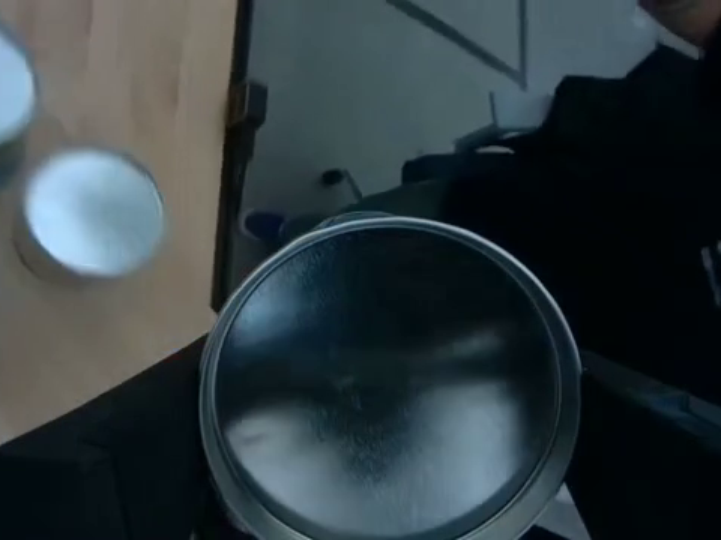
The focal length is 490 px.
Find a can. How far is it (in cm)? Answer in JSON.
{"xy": [92, 224], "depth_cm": 24.9}
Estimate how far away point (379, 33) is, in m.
1.975
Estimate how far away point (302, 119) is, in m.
1.707
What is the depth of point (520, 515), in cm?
8.6
